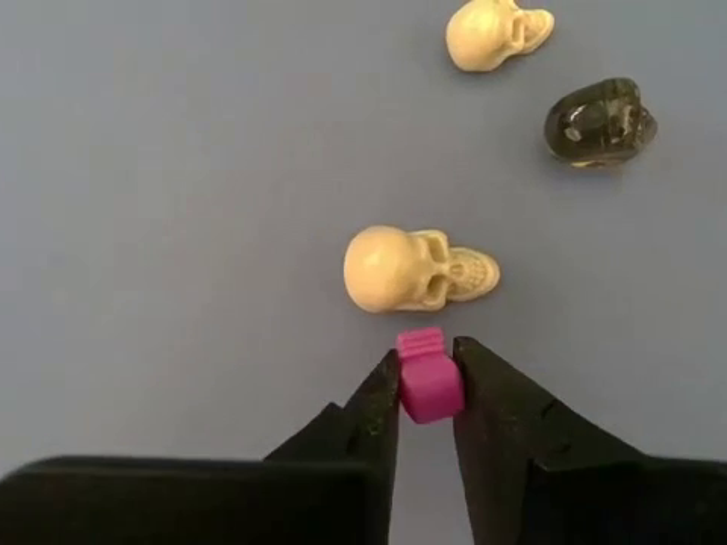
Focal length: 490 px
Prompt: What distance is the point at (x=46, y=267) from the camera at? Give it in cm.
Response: approximately 13.5 cm

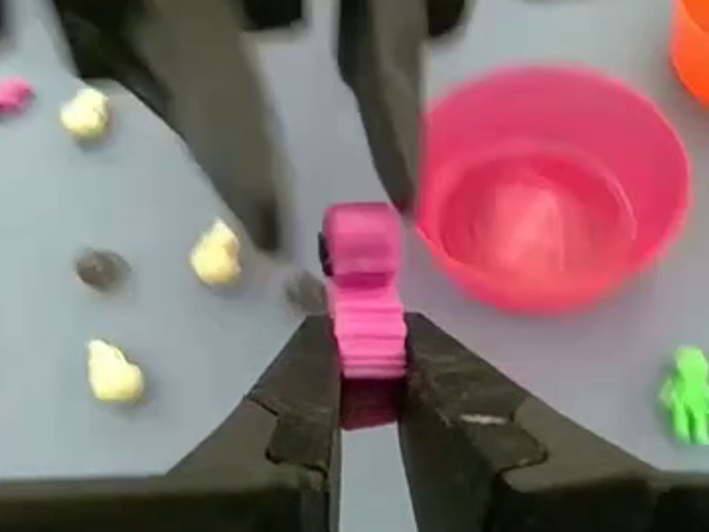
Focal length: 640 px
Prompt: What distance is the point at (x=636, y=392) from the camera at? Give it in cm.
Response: approximately 27.5 cm

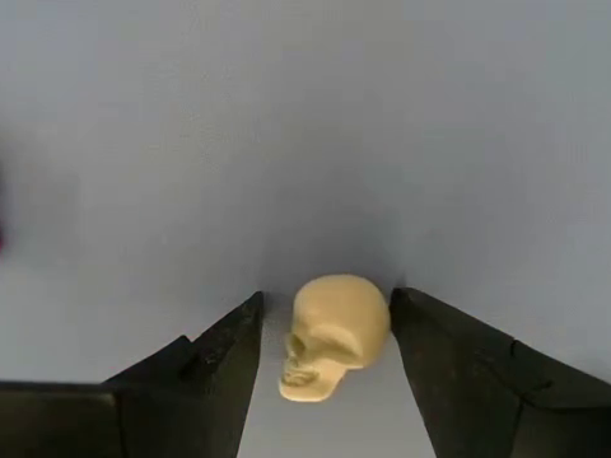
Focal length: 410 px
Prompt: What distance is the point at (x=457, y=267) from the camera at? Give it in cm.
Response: approximately 11.1 cm

